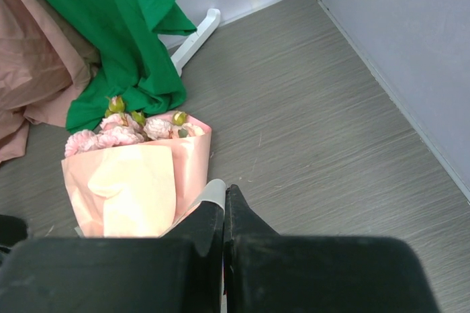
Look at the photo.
Query: How far to the side of the end effector does the flower at column 158, row 126 lie?
Result: Best guess: 12 centimetres left.
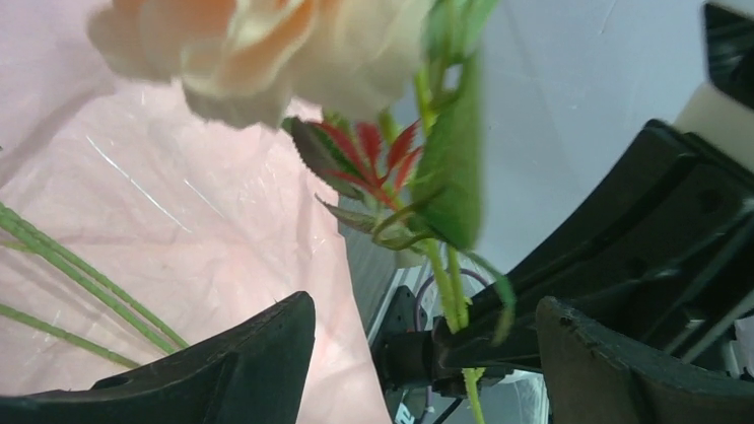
Query: How far to the side of the end effector does the long stem at column 96, row 352 lie?
Result: Best guess: 21 centimetres left.
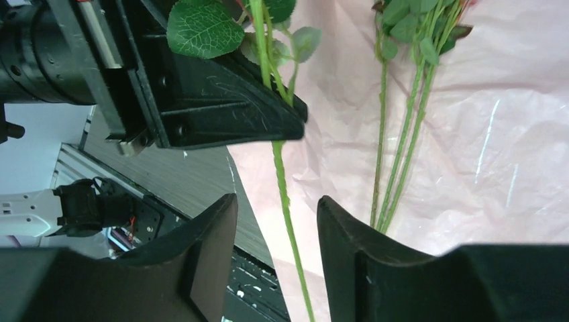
Query: How far to the side of the end effector does the paper at column 486, row 191 lie?
Result: Best guess: 23 centimetres right.
